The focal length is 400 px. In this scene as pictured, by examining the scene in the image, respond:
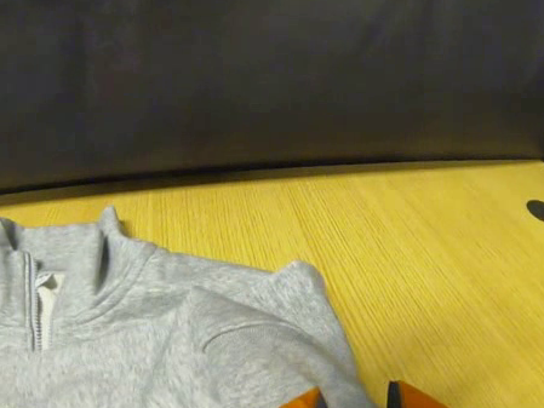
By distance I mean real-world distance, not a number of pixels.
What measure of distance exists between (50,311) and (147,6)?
0.23m

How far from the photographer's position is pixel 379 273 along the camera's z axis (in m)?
0.27

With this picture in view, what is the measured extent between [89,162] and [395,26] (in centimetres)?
28.4

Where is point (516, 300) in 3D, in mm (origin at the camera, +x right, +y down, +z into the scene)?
(184, 84, 244)

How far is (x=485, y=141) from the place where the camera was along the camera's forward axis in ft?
1.23

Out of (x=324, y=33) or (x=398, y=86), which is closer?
(x=324, y=33)

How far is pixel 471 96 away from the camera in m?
0.33

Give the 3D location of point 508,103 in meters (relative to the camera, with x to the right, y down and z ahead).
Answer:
(0.237, -0.125, 0.335)

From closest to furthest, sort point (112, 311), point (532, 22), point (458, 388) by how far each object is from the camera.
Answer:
1. point (458, 388)
2. point (112, 311)
3. point (532, 22)

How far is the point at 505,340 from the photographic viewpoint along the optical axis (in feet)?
0.70

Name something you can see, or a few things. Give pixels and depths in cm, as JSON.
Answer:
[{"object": "garment", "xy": [99, 365], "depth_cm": 18.7}]

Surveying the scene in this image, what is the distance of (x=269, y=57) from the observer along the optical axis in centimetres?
27.4

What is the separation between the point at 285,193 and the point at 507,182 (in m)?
0.27

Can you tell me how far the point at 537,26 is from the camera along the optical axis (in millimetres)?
265

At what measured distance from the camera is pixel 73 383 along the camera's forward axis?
0.16 metres

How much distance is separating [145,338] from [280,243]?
0.13m

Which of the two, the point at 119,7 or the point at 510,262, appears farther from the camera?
the point at 510,262

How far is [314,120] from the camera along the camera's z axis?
0.33 metres
